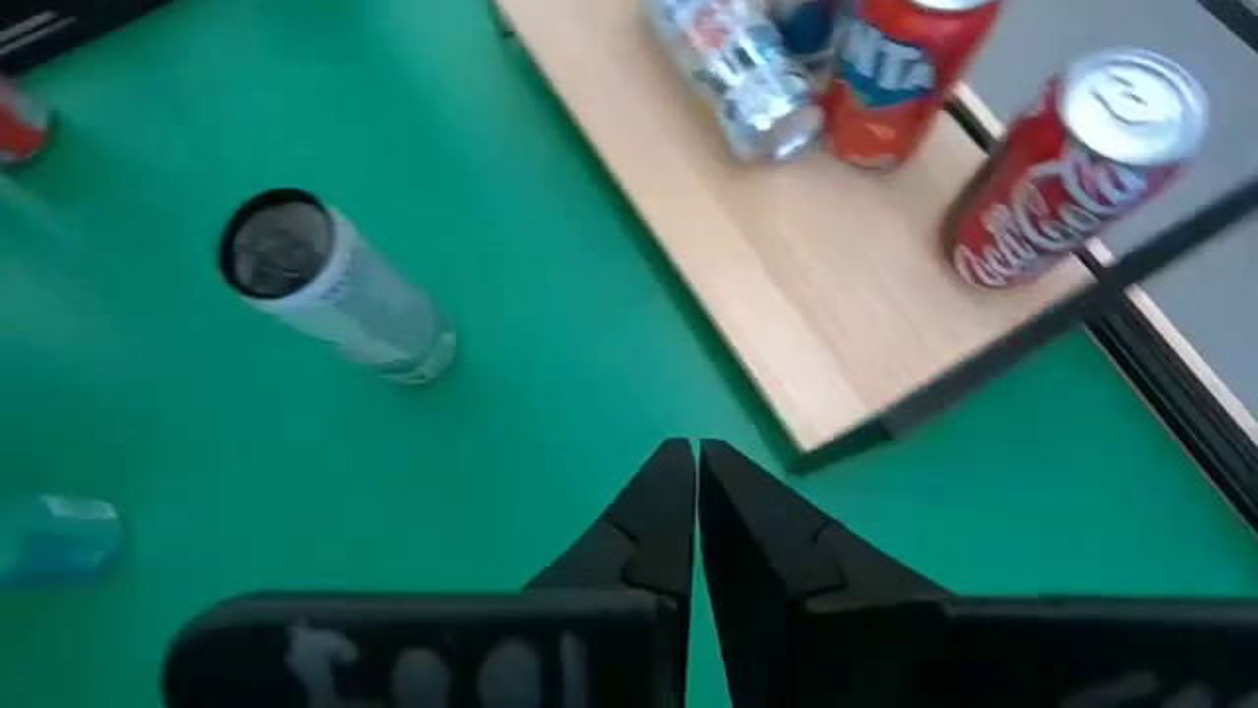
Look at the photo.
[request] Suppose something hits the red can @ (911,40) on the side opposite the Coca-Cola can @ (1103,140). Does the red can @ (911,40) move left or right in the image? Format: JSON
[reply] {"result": "right"}
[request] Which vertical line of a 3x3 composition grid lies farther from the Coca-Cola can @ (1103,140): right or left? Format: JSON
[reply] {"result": "left"}
